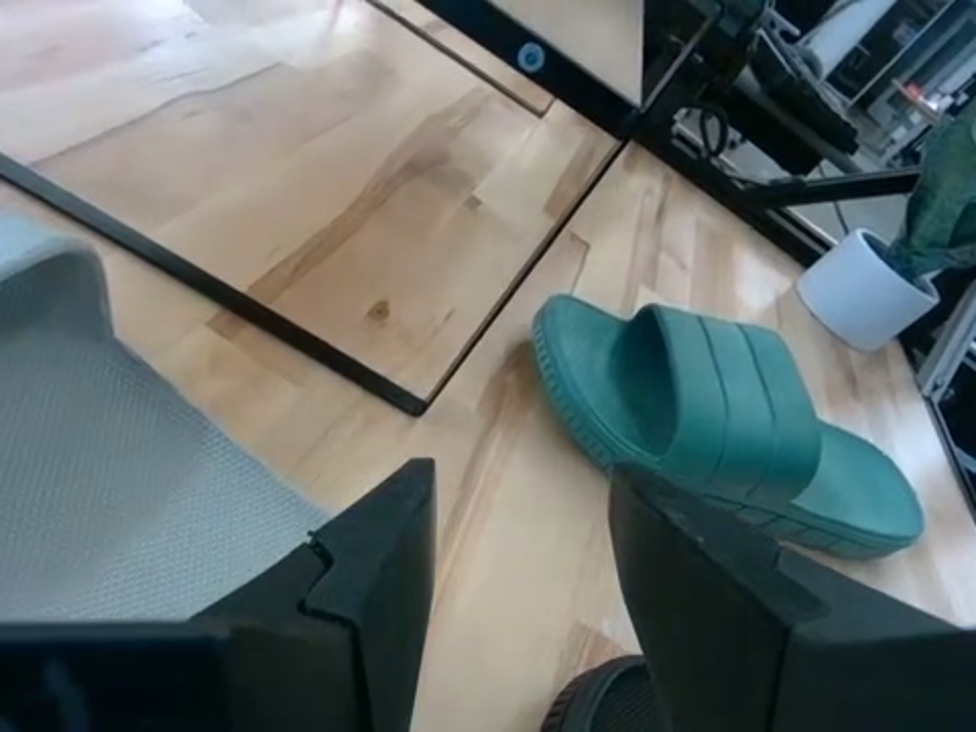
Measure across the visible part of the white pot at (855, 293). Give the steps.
Physical span ≈ 9.4 cm
Opposite edges: (830, 252), (900, 331)
Apparent span = √((900 - 830)² + (331 - 252)²) = 106 px
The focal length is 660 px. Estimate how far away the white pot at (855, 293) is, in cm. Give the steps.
Distance from the camera = focal length · physical span / apparent span = 660 · 9.4 / 106 = 58.5 cm
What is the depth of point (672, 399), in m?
0.31
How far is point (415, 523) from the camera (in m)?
0.09
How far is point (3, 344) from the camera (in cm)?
17.8
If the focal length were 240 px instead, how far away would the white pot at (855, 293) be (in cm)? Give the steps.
Distance from the camera = focal length · physical span / apparent span = 240 · 9.4 / 106 = 21.3 cm
